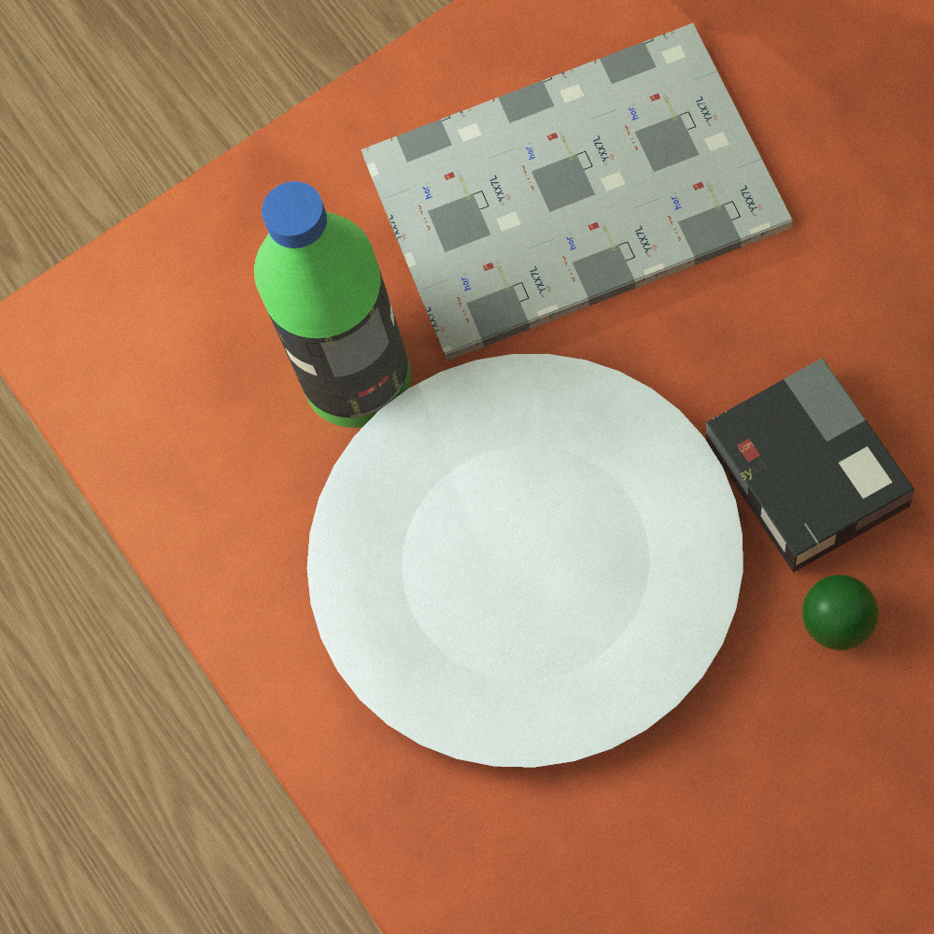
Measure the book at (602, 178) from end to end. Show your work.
Physical size: about 21.5 cm
Opposite edges: (404, 255), (744, 124)
Apparent size = sqrt((744 - 404)^2 + (255 - 124)^2) = 364 px
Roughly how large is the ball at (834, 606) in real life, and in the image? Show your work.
Physical size: about 3.9 cm
Opposite edges: (813, 585), (866, 639)
Apparent size = sqrt((866 - 813)^2 + (639 - 585)^2) = 76 px
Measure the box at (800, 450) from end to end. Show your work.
Physical size: about 9.4 cm
Opposite edges: (761, 391), (856, 535)
Apparent size = sqrt((856 - 761)^2 + (535 - 391)^2) = 173 px
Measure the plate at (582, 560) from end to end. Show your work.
Physical size: about 23.7 cm
Opposite edges: (307, 560), (742, 560)
Apparent size = 742 - 307 = 435 px
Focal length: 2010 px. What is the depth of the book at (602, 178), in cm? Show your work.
Distance from the camera = focal length * physical size / apparent size = 2010 * 21.5 / 364 = 118.7 cm
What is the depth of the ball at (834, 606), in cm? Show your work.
Distance from the camera = focal length * physical size / apparent size = 2010 * 3.9 / 76 = 103.1 cm
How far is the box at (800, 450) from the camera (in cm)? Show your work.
Distance from the camera = focal length * physical size / apparent size = 2010 * 9.4 / 173 = 109.2 cm
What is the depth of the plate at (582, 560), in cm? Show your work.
Distance from the camera = focal length * physical size / apparent size = 2010 * 23.7 / 435 = 109.5 cm
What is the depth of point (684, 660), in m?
1.066
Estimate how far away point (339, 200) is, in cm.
120.8
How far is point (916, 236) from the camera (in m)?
1.159
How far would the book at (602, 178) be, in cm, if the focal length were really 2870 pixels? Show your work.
Distance from the camera = focal length * physical size / apparent size = 2870 * 21.5 / 364 = 169.5 cm
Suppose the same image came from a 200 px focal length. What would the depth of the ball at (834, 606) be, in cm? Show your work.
Distance from the camera = focal length * physical size / apparent size = 200 * 3.9 / 76 = 10.3 cm
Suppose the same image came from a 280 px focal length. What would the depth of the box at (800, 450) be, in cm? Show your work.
Distance from the camera = focal length * physical size / apparent size = 280 * 9.4 / 173 = 15.2 cm
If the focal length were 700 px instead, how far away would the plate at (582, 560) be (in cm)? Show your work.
Distance from the camera = focal length * physical size / apparent size = 700 * 23.7 / 435 = 38.1 cm
